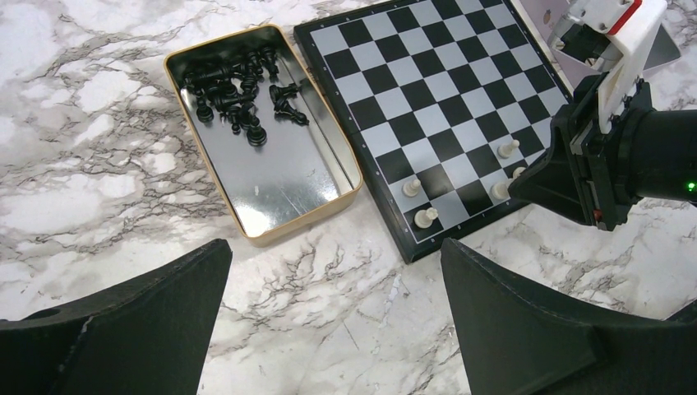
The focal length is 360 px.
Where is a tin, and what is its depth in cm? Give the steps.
Position in the image: (296, 177)
Edge pixels: (204, 157), (325, 100)
Size in pixels = sqrt((325 - 204)^2 + (157 - 100)^2) = 134 px
Real size: about 13.2 cm
Distance from the camera = focal length * real size / size in pixels = 360 * 13.2 / 134 = 35.5 cm
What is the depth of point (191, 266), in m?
0.112
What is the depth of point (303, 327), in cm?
32.3
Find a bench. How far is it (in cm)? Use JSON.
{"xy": [99, 164], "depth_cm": 33.3}
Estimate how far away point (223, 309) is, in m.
0.317
